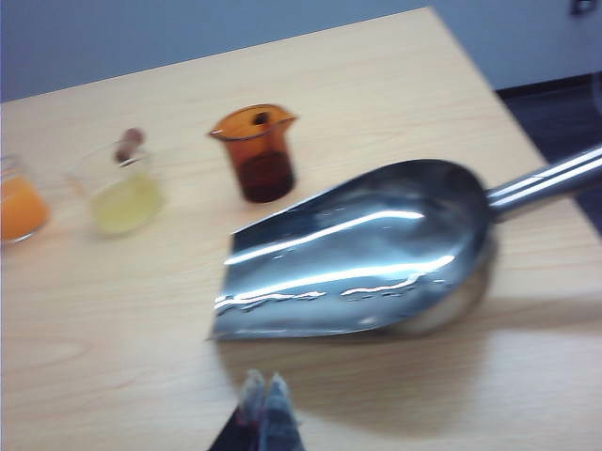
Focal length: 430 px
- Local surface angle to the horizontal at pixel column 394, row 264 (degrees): 30
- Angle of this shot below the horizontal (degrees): 38
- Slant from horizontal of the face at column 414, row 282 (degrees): 9
